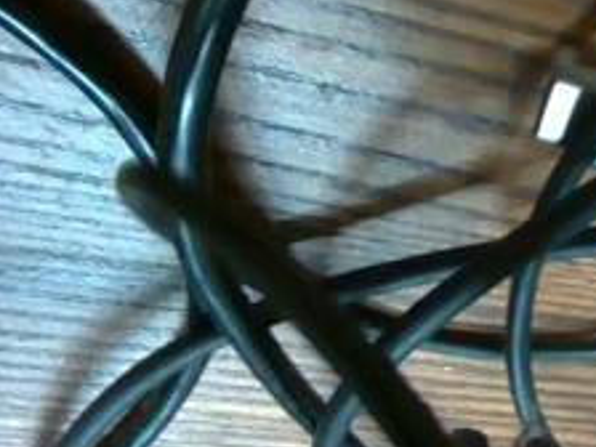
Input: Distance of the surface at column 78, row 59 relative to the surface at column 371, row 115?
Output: 3.3 centimetres
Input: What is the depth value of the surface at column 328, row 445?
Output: 13.6 centimetres
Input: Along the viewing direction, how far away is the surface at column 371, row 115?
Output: 10.8 centimetres
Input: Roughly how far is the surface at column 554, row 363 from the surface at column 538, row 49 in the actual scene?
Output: 6.5 centimetres
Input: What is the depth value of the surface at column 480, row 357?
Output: 13.8 centimetres
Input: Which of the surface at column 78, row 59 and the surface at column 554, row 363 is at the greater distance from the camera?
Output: the surface at column 554, row 363
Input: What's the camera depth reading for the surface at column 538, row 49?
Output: 10.1 centimetres
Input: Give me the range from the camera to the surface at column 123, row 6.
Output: 9.9 centimetres
